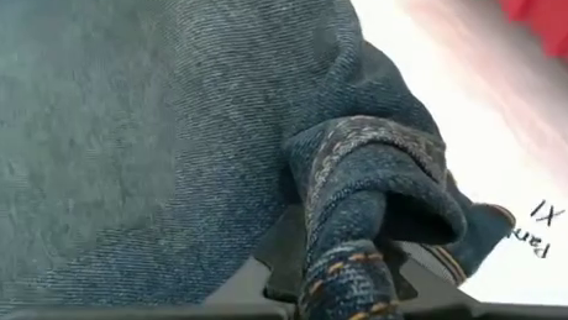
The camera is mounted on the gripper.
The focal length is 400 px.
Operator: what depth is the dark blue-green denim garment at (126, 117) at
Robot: Estimated at 16.2 centimeters.
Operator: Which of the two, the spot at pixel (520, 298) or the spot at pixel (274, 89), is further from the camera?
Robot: The spot at pixel (520, 298), I'd say.
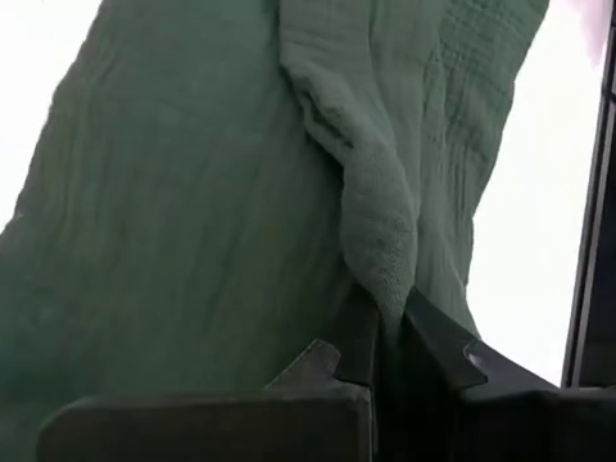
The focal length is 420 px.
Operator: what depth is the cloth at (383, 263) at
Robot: Estimated at 10.0 centimeters.
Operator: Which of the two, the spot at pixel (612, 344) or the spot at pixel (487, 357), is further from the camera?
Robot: The spot at pixel (612, 344), I'd say.
